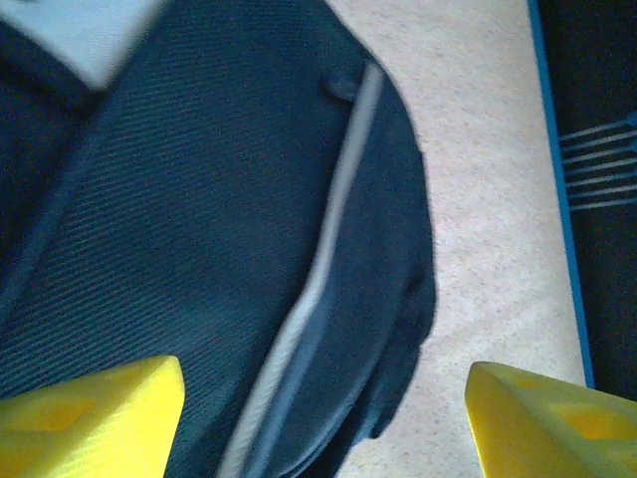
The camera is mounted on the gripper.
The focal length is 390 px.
Check whether the distance from the camera to pixel column 174, row 199 is below 0.3 m. Answer: Yes
Is pixel column 279, row 318 at less than 0.41 m from the camera? Answer: Yes
depth from camera for pixel column 305, row 91
Measure in metres. Answer: Estimated at 0.197 m.
Depth of pixel column 410, row 444 from the viewer in metres? Answer: That's 0.342 m.
